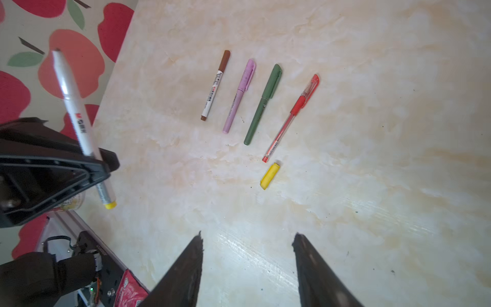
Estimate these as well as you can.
### From the camera's view, to catch the yellow cap at (273, 170) before it topples sideways into the white pen at (75, 108), put the support on its left or right side?
left

### With the camera looking straight north, which compass direction, west or east, leads from the green pen at (275, 77) toward the white pen at (75, 108)?
west

### Relative to the green pen at (275, 77), does the gripper go away from or toward it when sliding slightly left in the camera's view?
away from

### Consider two claims. First: the white pen at (75, 108) is farther from the lens than the green pen at (275, 77). Second: the green pen at (275, 77) is farther from the lens than the white pen at (75, 108). Which one is correct, the second claim or the first claim?
the second claim

